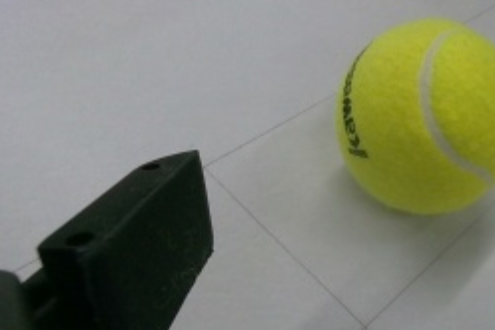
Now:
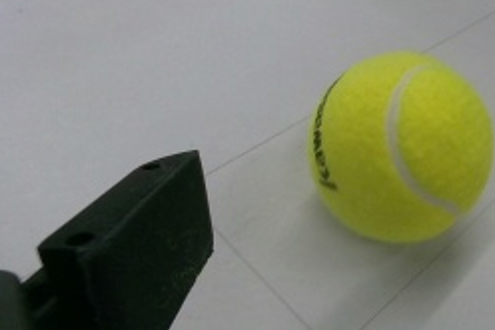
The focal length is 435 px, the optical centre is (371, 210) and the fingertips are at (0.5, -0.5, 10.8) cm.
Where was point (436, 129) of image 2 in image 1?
[469, 90]
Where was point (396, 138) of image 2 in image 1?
[429, 100]
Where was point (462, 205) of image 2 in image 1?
[494, 171]
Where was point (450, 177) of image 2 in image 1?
[484, 140]
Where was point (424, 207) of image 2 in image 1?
[457, 172]
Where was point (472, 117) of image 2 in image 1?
out of view
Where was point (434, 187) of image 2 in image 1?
[468, 150]
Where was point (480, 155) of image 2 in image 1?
out of view
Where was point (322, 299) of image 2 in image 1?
[351, 271]
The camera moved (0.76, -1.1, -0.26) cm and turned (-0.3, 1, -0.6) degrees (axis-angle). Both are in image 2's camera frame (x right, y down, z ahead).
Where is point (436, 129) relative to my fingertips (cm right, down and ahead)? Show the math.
Match in image 1: (469, 90)
Lens distortion: small
With the camera's turn undone = (469, 90) rotated by (0.3, -1, 0.6) degrees = (462, 89)
Disparity in y = 89 - 129 = -40 px
Pixels from centre = 89 - 210 = -121 px
Depth = (focal length × move down - pixels from centre × move ahead) / disparity = (435 × (-1.1) - (-121) × (-0.26)) / (-40) = (-478.5 - 31.46) / (-40) = -509.96 / (-40) = 12.7 cm
Right of the camera = (x - centre x) × depth / focal length = (436 - 371) × 12.7 / 435 = 1.9 cm
Down from the camera = (y - centre y) × depth / focal length = (129 - 210) × 12.7 / 435 = -2.4 cm
From the fingertips = (right, down, depth) - fingertips = (1.9, -2.4, 12.7) - (0.5, -0.5, 10.8) = (1.4, -1.9, 1.9) cm
Between the fingers? no
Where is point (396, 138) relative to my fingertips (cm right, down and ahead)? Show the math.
Match in image 1: (429, 100)
Lens distortion: small
With the camera's turn undone = (429, 100) rotated by (0.3, -1, 0.6) degrees = (423, 98)
Disparity in y = 98 - 138 = -40 px
Pixels from centre = 98 - 210 = -112 px
Depth = (focal length × move down - pixels from centre × move ahead) / disparity = (435 × (-1.1) - (-112) × (-0.26)) / (-40) = (-478.5 - 29.12) / (-40) = -507.62 / (-40) = 12.7 cm
Right of the camera = (x - centre x) × depth / focal length = (396 - 371) × 12.7 / 435 = 0.7 cm
Down from the camera = (y - centre y) × depth / focal length = (138 - 210) × 12.7 / 435 = -2.1 cm
From the fingertips = (right, down, depth) - fingertips = (0.7, -2.1, 12.7) - (0.5, -0.5, 10.8) = (0.2, -1.6, 1.9) cm
Between the fingers? no
